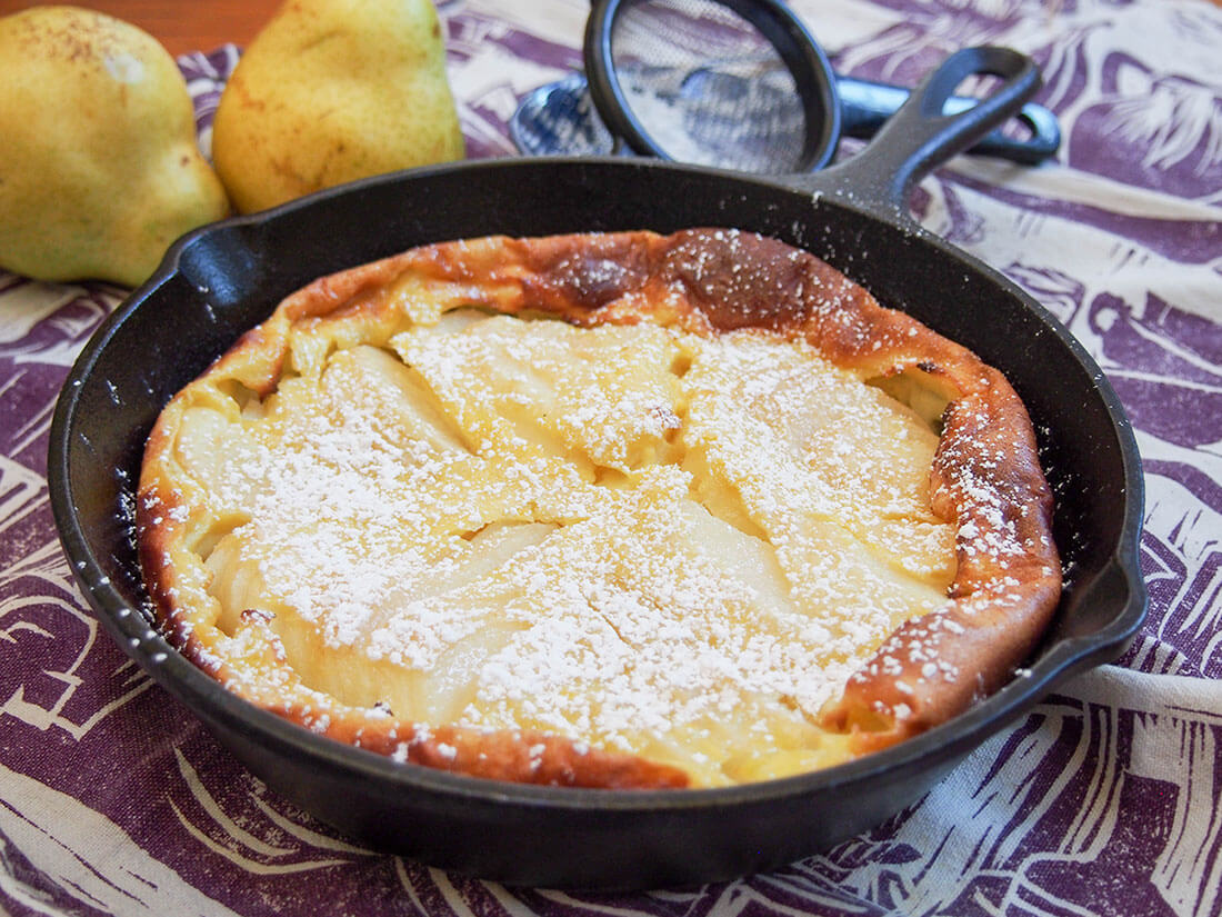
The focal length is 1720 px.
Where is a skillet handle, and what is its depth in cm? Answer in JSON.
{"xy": [929, 132], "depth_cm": 41.7}
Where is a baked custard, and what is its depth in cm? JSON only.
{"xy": [599, 515], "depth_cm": 34.9}
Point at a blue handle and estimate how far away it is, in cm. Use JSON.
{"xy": [890, 99], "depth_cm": 48.6}
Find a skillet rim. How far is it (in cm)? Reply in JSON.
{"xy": [547, 795], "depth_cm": 27.8}
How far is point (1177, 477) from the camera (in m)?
0.399
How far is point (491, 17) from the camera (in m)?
0.568
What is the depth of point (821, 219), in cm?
41.2
